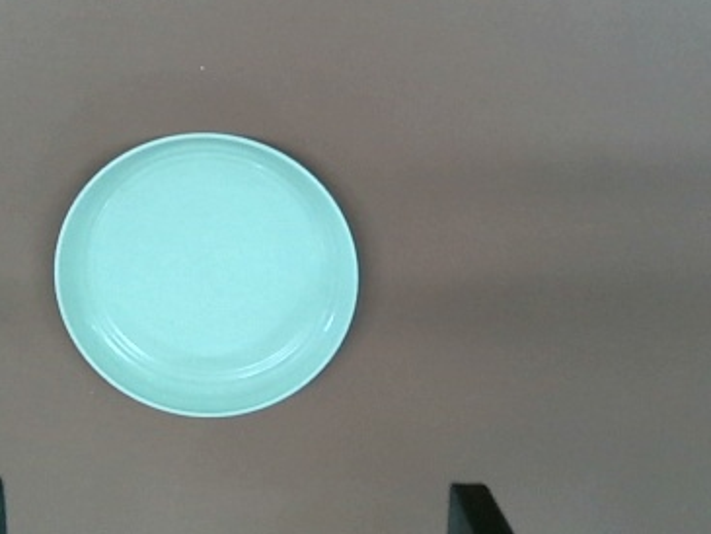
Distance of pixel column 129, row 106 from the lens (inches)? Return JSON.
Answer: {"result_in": 18.4}
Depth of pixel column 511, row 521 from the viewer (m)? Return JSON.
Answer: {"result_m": 0.601}
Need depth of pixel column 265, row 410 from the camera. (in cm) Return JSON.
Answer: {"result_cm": 55.1}
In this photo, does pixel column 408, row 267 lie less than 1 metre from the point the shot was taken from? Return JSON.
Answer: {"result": true}
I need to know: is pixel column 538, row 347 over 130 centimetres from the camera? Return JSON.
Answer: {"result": false}
